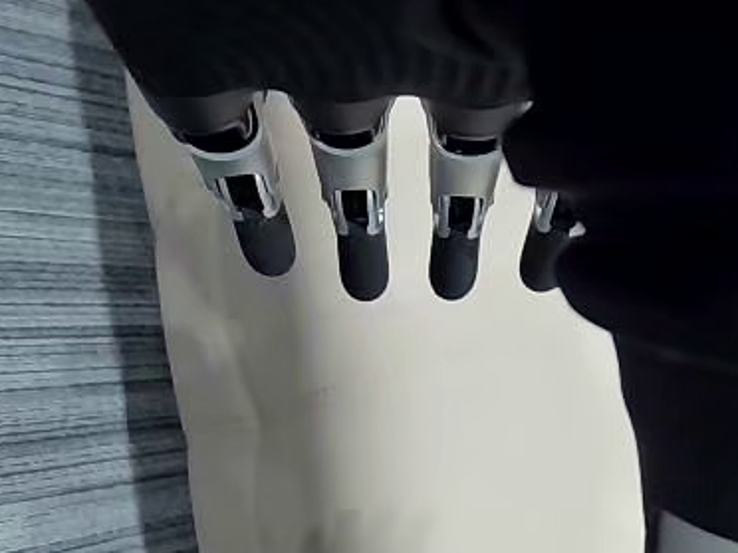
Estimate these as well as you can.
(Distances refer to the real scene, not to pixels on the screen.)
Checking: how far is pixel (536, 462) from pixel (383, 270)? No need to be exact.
0.19 m.
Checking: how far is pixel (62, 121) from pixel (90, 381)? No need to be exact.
0.24 m.
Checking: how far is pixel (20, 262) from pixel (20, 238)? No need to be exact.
0.02 m.
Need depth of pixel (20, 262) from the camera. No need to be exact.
0.60 m.
